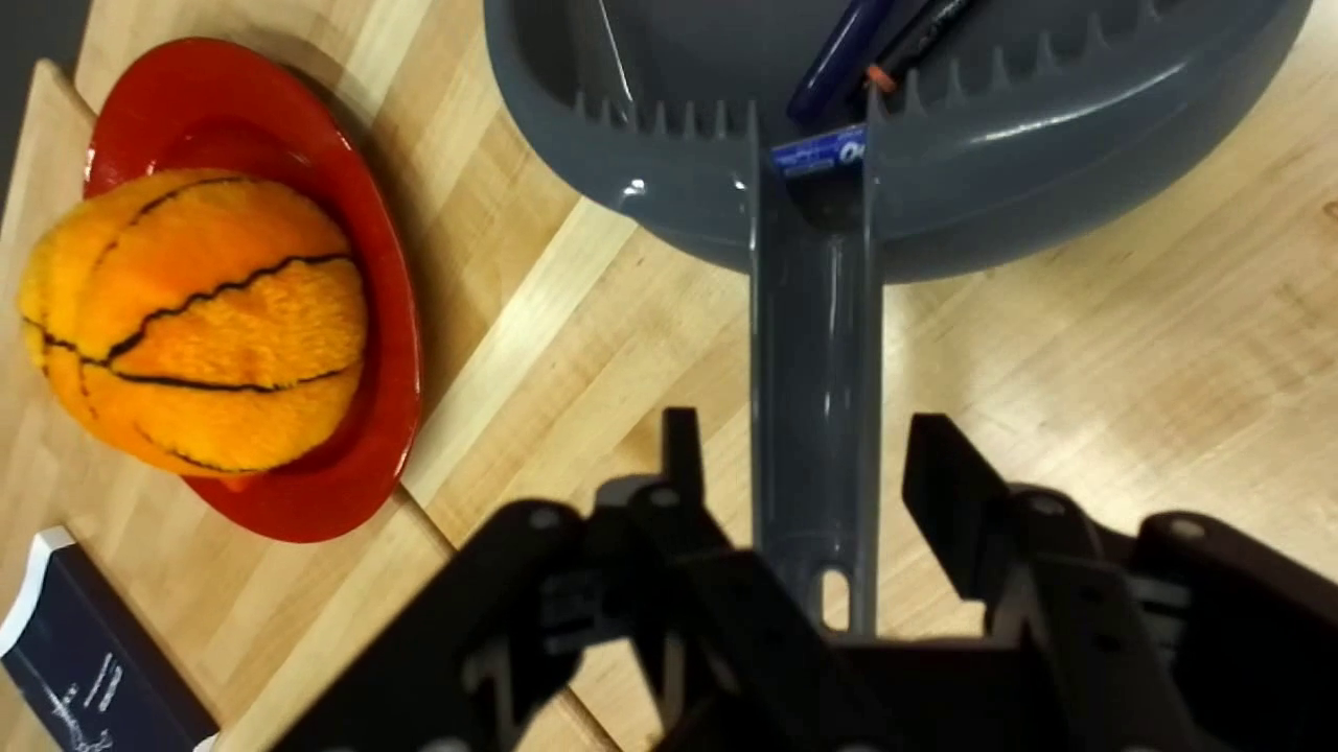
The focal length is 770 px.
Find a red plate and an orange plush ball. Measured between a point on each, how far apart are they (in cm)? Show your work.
Red plate: at (211, 108), depth ≈ 37.3 cm
Orange plush ball: at (192, 304), depth ≈ 29.6 cm
Difference in the image plane ≈ 11.0 cm
Depth difference = 37.3 - 29.6 = 7.7 cm
Straight-line distance = √(difference in the image plane² + depth difference²) = √(11.0² + 7.7²) = 13.4 cm
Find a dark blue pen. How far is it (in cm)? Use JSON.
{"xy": [838, 61], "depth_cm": 24.5}
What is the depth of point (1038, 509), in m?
0.123
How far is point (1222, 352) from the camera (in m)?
0.218
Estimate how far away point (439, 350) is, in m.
0.362
